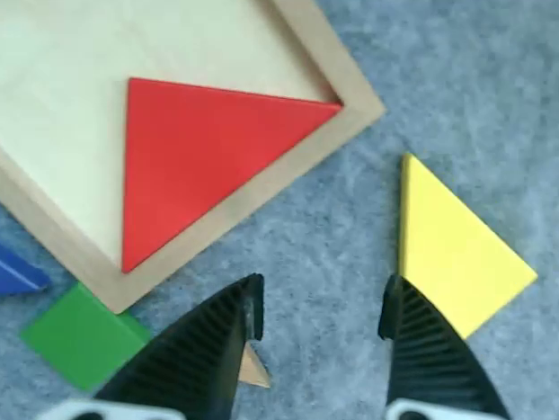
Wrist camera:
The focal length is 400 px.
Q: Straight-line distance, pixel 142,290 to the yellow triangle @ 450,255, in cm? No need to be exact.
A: ~11 cm
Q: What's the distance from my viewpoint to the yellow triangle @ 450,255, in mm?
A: Around 145 mm.
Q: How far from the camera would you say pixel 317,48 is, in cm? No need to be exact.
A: 13 cm from the camera.
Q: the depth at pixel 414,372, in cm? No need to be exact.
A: 8 cm from the camera.
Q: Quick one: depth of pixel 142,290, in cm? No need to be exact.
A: It's roughly 15 cm from the lens.
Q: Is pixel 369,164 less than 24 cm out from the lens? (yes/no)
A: yes
